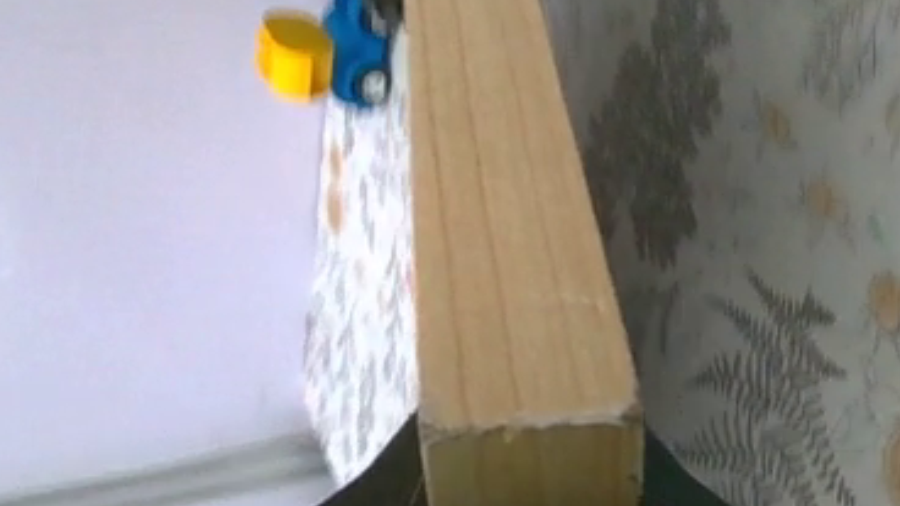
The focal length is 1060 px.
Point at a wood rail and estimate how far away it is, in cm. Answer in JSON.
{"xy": [529, 414], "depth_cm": 7.7}
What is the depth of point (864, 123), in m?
0.34
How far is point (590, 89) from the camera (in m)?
0.48
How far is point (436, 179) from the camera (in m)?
0.10
